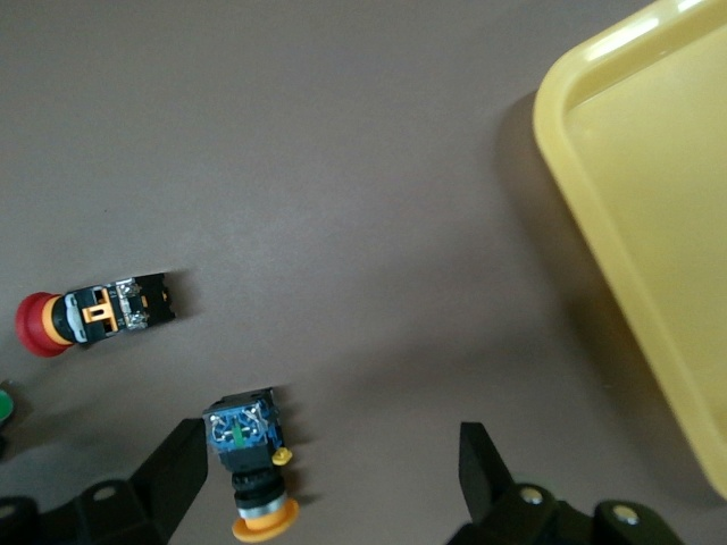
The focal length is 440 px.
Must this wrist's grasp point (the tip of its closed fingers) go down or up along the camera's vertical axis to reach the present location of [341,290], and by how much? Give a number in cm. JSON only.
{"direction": "up", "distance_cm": 5.0}

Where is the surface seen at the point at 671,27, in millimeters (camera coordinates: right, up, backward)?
(149, 121, -213)

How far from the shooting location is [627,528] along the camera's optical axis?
3.64 inches

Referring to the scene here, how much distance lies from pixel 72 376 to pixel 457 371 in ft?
0.799

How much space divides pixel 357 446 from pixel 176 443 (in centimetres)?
15.7

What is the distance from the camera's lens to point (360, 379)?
26.5cm

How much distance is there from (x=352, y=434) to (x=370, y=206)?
0.138m

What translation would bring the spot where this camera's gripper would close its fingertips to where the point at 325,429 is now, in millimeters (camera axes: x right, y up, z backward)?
(-14, -36, -105)

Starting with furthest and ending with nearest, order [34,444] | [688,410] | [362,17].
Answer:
1. [34,444]
2. [362,17]
3. [688,410]

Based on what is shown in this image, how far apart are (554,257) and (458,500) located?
0.516 ft

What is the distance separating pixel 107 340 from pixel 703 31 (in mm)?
383

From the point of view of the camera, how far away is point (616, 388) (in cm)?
25.3

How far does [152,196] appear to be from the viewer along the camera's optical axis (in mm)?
266

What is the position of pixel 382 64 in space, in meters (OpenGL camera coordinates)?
(0.009, 0.120, -0.250)

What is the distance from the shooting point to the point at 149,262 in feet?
0.884

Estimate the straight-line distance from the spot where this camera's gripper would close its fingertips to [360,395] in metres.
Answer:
0.103

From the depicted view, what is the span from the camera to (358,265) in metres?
0.260

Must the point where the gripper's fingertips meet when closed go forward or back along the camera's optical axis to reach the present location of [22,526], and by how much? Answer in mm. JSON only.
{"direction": "back", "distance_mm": 68}

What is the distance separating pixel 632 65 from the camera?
8.97 inches

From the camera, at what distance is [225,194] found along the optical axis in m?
0.263

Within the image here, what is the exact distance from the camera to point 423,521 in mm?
270

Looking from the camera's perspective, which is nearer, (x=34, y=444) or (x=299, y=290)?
(x=299, y=290)

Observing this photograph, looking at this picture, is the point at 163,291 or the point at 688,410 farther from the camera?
the point at 163,291

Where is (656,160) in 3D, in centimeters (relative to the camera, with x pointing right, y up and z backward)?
(16.0, 6.3, -24.1)

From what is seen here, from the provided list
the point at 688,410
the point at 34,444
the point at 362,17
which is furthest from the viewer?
the point at 34,444

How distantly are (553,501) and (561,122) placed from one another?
0.178m

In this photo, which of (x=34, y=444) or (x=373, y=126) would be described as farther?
(x=34, y=444)
